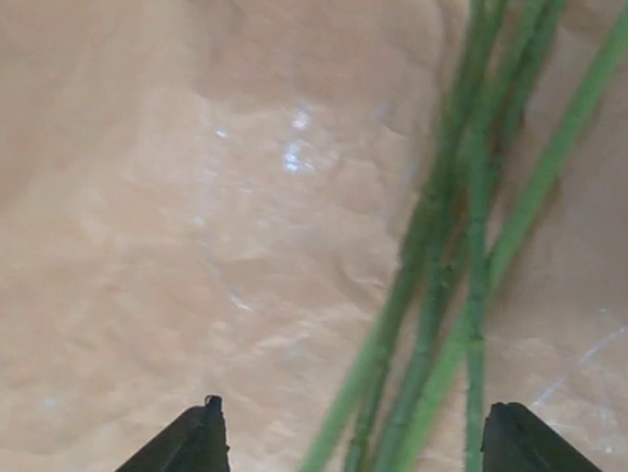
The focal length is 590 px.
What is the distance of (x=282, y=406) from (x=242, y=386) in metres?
0.016

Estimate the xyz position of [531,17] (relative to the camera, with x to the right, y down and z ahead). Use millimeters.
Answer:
(68, -68, 179)

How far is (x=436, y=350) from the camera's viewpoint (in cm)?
17.6

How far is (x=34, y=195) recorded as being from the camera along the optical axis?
248 millimetres

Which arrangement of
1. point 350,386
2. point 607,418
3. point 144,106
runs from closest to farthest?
point 607,418 → point 350,386 → point 144,106

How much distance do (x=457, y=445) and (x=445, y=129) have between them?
0.098 meters

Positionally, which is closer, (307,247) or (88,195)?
(307,247)

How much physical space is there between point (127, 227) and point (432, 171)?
0.394 ft

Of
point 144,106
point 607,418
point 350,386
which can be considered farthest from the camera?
point 144,106

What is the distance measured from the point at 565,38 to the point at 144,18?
145mm

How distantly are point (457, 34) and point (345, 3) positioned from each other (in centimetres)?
4.3

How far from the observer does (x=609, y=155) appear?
0.564 feet

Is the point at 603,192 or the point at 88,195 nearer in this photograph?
the point at 603,192

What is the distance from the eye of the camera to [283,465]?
0.652 ft

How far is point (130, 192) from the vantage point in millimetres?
228

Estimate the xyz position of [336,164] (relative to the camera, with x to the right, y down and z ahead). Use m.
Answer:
(0.008, -0.024, 0.200)

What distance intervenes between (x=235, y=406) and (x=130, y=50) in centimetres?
13.4

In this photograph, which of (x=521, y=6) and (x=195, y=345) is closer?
(x=521, y=6)

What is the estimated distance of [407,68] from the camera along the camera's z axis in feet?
0.641

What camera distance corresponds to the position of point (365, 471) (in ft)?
0.597

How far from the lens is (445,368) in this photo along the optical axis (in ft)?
0.578

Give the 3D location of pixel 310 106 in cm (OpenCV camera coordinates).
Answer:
(-0.1, -4.4, 20.1)

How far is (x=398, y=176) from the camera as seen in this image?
0.635 feet
